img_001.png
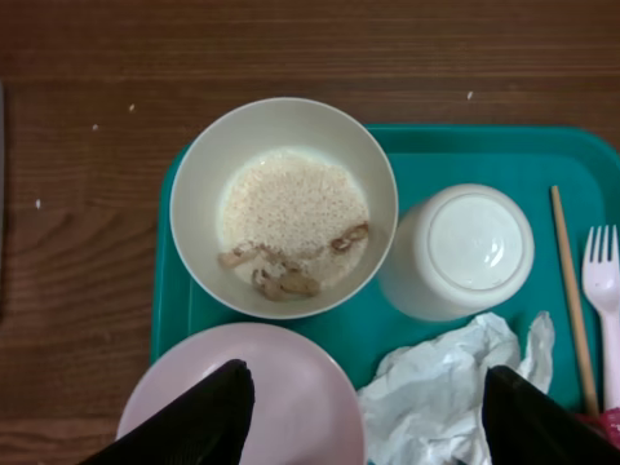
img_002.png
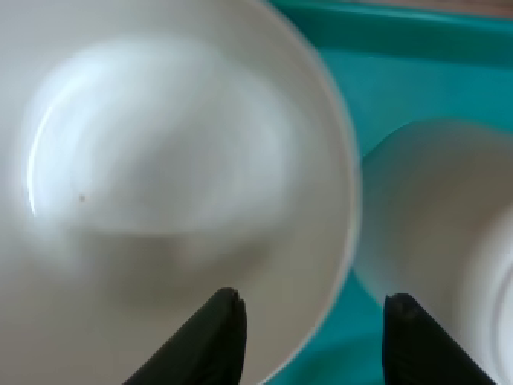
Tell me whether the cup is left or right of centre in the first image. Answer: right
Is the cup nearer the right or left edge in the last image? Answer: left
